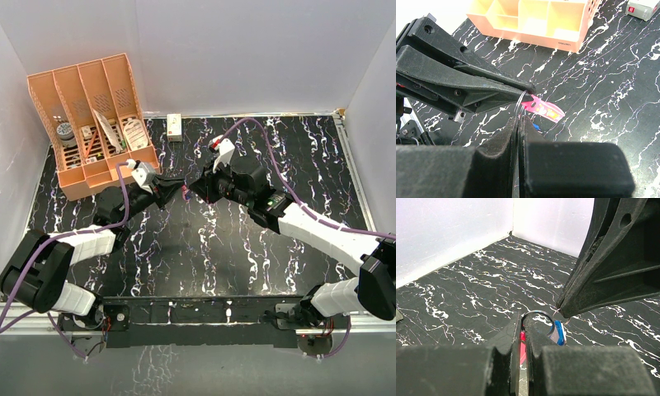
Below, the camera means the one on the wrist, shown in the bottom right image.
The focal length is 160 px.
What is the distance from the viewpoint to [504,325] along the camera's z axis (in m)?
0.39

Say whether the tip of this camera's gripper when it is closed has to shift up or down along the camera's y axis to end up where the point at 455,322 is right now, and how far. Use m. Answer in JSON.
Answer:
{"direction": "down", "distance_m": 0.039}

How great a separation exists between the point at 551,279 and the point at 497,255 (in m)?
0.24

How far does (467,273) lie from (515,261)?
18.3 cm

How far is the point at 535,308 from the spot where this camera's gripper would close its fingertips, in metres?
0.29

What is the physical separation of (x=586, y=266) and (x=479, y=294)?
15.05 inches

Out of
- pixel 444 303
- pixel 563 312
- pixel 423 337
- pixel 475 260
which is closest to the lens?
pixel 563 312

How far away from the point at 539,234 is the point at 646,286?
2.363ft

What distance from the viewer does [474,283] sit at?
1.643 feet

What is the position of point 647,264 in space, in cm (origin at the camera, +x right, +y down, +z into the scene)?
(9.2, -2.5, 12.0)

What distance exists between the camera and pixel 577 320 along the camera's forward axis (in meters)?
0.42

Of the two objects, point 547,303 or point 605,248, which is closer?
point 605,248

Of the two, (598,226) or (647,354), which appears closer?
(598,226)

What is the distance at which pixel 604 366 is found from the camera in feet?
0.10

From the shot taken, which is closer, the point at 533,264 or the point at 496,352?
the point at 496,352

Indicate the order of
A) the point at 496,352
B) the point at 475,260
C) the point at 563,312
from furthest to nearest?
the point at 475,260
the point at 563,312
the point at 496,352

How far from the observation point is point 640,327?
0.42 meters

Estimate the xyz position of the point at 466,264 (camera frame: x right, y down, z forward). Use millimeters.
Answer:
(-209, -119, 580)

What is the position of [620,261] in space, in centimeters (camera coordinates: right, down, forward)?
(7.1, -2.7, 12.0)

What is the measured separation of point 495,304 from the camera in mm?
441

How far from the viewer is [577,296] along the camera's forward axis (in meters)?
0.13

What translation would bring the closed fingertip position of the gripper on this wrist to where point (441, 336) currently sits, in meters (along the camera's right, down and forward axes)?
(-0.182, 0.066, 0.205)

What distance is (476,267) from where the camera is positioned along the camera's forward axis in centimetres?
56.9

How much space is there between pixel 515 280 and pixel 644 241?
436 millimetres

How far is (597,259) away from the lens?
118 mm

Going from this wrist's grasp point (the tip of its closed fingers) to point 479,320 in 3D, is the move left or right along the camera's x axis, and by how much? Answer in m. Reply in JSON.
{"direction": "left", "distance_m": 0.109}

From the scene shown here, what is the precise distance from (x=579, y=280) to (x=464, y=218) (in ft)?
1.99
